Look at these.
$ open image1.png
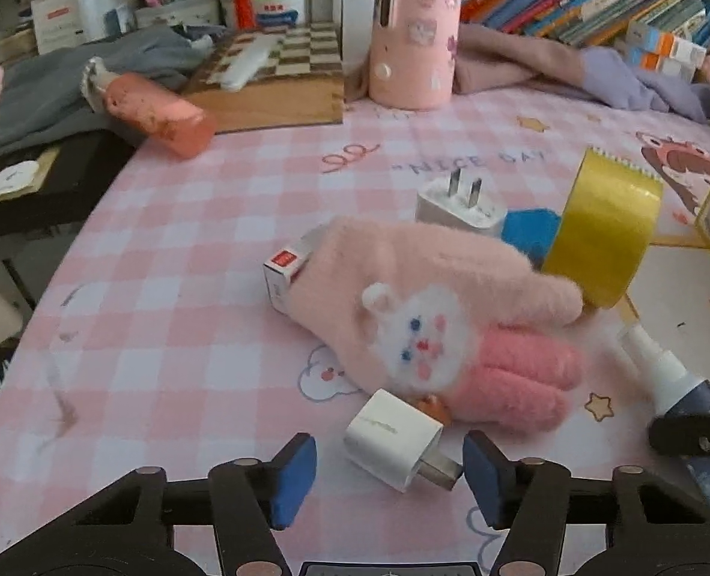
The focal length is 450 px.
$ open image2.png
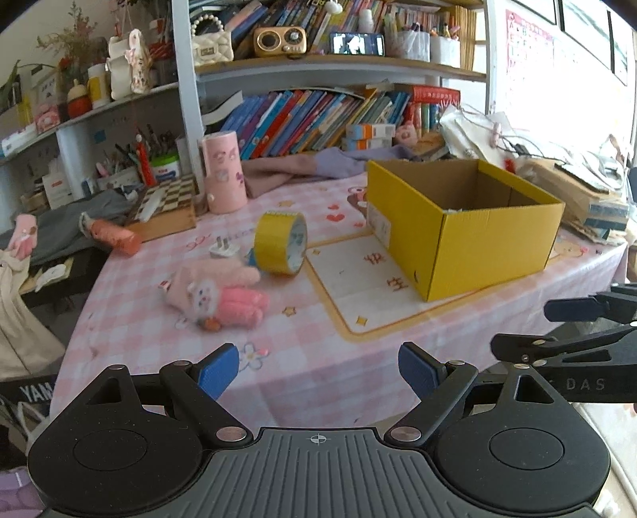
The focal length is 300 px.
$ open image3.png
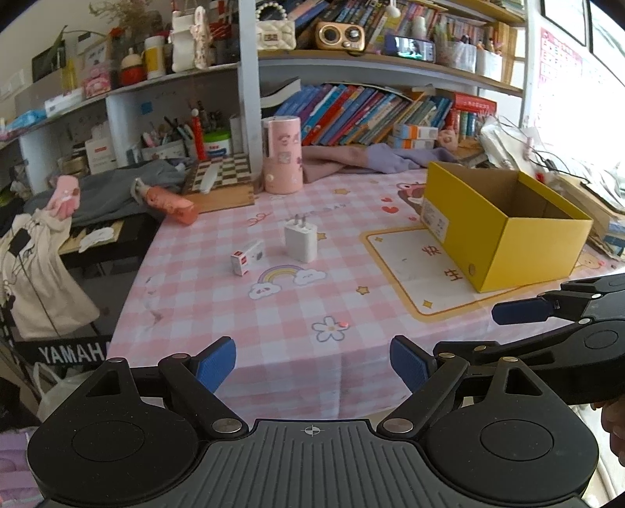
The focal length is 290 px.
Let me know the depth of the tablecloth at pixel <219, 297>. about 35 cm
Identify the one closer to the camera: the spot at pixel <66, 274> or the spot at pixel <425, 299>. the spot at pixel <425, 299>
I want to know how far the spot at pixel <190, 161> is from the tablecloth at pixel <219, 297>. about 60 cm
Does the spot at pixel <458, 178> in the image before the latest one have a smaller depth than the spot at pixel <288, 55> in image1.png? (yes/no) no
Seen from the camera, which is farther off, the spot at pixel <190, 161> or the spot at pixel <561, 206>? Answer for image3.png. the spot at pixel <190, 161>
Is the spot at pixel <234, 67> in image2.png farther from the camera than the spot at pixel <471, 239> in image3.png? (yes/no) yes
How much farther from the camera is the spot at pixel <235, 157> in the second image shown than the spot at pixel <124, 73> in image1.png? 18 cm
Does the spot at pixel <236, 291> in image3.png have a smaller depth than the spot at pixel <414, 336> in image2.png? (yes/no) no
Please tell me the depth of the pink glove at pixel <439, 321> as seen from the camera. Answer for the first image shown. about 17 cm
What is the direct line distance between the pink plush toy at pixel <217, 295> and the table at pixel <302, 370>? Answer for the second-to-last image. about 12 cm
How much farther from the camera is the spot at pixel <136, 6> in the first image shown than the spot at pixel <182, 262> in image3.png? 18 cm
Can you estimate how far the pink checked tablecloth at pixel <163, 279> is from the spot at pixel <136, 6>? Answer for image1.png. about 65 cm
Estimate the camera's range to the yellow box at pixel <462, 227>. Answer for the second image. about 29 cm
